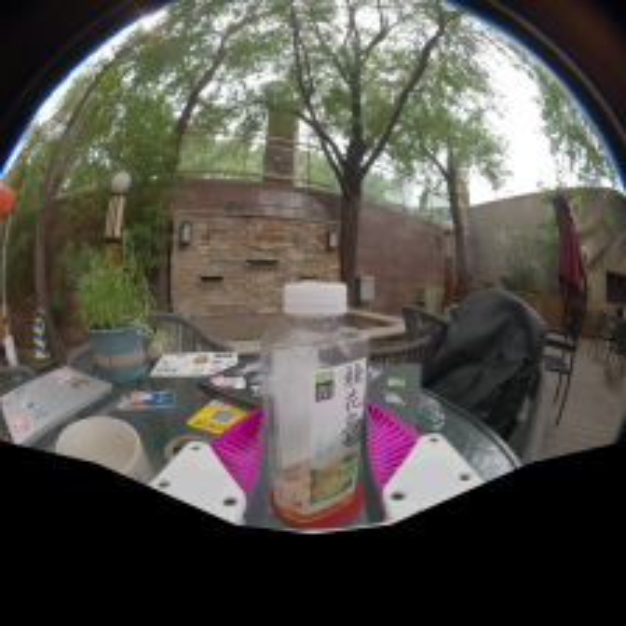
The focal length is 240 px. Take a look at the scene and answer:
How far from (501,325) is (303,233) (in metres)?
3.491

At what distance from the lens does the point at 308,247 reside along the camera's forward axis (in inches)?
144.81

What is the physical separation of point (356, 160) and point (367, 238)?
1400 mm

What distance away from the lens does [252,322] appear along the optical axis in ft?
11.225

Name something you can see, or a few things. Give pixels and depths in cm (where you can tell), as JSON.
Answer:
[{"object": "dark bag", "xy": [482, 356], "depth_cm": 39.7}, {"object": "round glass table", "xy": [462, 442]}, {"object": "clear plastic bottle", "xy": [317, 398]}, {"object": "white cup", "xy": [104, 445]}, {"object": "potted plant", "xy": [115, 314], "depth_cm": 43.4}, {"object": "yellow card", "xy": [216, 417], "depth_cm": 30.5}]

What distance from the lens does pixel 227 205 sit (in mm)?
3105

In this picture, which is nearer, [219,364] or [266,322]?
[219,364]

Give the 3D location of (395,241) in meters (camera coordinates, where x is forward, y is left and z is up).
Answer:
(4.342, -1.537, 1.329)

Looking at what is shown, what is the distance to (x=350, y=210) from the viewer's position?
3745 millimetres

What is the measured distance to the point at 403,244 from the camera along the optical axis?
14.559ft

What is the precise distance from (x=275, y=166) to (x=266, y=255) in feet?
4.934

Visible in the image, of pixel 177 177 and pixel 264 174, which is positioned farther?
pixel 264 174

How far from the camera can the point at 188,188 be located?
9.198 ft

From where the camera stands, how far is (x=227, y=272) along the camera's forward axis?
319.0 cm

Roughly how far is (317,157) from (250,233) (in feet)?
6.057

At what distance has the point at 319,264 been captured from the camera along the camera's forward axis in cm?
379.6

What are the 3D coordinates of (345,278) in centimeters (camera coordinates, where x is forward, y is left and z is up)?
(394.5, -49.9, 54.8)
